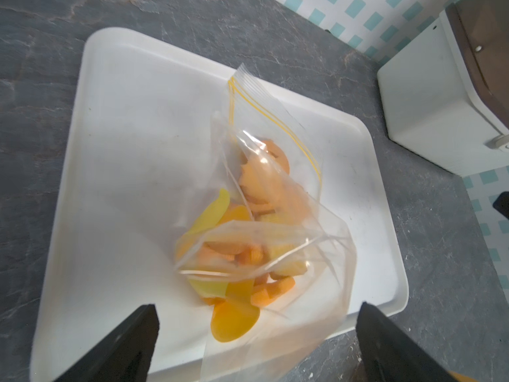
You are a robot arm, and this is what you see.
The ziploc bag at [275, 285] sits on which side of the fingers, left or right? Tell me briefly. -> Right.
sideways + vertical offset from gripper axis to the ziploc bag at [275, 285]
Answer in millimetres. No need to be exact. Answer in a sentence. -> It's 15 millimeters right and 44 millimeters down.
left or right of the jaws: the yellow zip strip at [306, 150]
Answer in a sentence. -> That's right.
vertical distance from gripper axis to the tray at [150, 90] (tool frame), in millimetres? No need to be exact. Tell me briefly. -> 75 millimeters up in the wrist view.
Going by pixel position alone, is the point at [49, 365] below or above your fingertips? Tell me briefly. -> The point at [49, 365] appears below the fingertips in the photo.
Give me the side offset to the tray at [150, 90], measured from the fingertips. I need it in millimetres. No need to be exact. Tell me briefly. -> Should be 97 millimeters left.
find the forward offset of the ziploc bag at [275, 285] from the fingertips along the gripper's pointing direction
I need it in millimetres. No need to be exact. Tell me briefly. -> Looks like 55 millimeters.
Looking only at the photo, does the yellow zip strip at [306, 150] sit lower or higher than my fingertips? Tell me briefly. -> In the photo, the yellow zip strip at [306, 150] appears higher than the fingertips.
